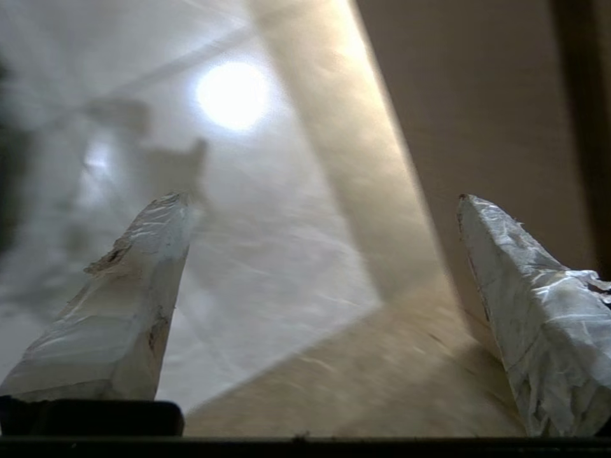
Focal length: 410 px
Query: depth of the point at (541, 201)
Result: 36.1cm
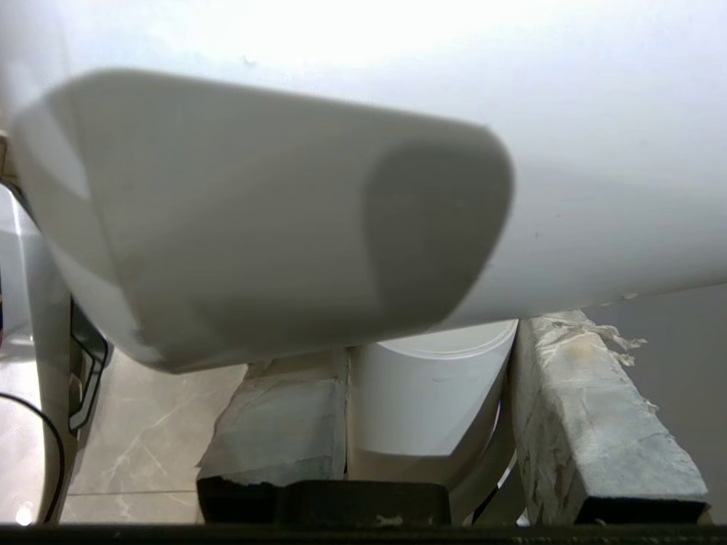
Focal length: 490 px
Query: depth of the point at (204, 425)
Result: 106.7cm
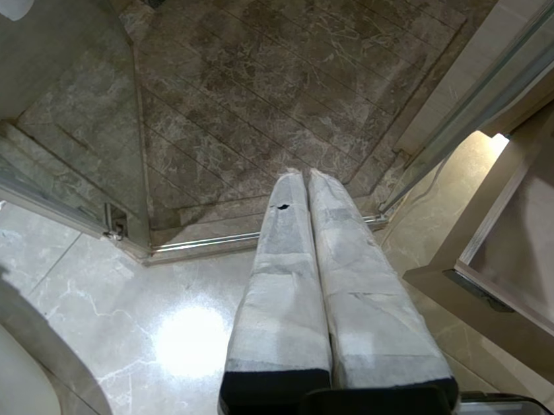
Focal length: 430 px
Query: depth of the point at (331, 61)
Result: 119.1cm
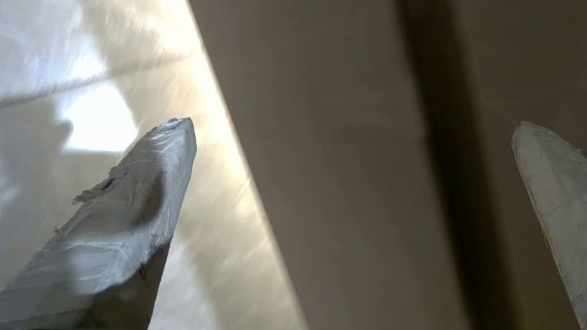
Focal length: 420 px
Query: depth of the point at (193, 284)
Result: 61.3cm
